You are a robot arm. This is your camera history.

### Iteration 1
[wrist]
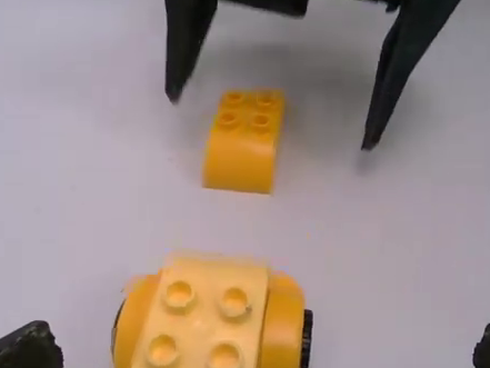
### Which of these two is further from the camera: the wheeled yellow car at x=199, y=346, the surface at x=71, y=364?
Probably the surface at x=71, y=364.

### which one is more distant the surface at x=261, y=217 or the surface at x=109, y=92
It would be the surface at x=109, y=92.

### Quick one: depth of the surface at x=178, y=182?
Roughly 21.0 cm.

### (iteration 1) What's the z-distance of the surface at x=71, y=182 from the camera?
The depth is 21.3 cm.

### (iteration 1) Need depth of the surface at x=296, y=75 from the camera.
26.7 cm, roughly.


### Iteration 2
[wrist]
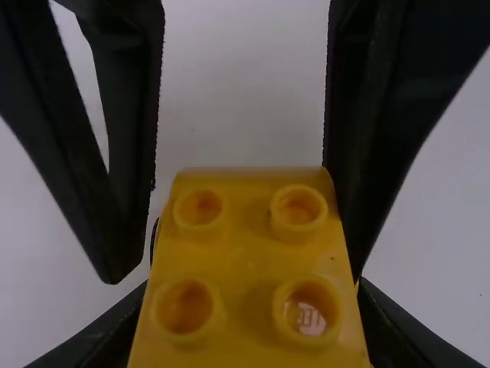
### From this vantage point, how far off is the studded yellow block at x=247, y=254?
I'd estimate 5.9 cm.

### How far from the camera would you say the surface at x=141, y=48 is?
The depth is 7.9 cm.

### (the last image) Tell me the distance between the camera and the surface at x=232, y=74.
17.0 cm, roughly.

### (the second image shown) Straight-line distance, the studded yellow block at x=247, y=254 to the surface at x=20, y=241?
About 10.4 cm, straight-line.

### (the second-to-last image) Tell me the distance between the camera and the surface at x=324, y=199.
I'd estimate 20.0 cm.

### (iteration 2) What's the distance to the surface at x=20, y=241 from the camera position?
About 11.4 cm from the camera.

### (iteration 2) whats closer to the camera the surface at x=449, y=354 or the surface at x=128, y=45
The surface at x=449, y=354.

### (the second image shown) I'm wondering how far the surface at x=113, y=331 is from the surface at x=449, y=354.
Somewhere around 6.5 cm.

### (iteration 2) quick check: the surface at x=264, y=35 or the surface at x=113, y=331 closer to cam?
The surface at x=113, y=331 is the nearer one.

